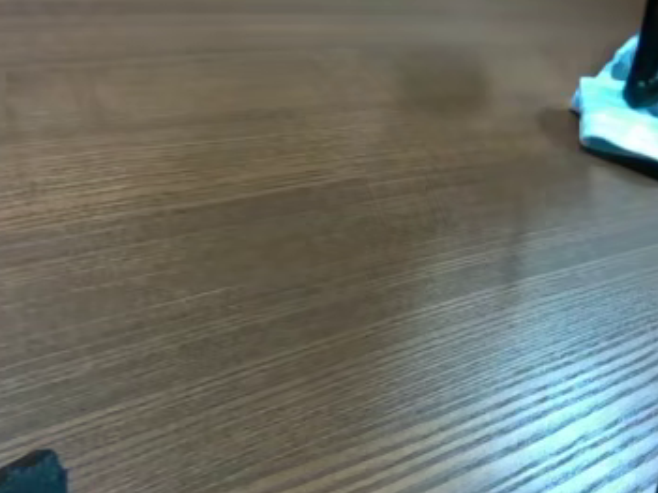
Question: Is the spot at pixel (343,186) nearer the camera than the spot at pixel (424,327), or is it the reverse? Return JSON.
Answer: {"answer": "spot at pixel (424,327)"}

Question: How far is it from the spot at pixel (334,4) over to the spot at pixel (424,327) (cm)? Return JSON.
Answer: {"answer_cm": 26.5}

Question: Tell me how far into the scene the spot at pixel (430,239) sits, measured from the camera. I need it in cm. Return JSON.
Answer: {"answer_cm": 29.2}

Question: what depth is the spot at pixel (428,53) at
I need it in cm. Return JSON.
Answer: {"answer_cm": 41.4}

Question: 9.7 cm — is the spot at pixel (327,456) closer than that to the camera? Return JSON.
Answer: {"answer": false}

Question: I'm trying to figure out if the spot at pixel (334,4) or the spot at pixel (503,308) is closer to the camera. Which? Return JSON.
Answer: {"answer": "spot at pixel (503,308)"}

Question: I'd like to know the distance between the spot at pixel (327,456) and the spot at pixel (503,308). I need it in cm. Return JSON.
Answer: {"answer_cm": 11.3}

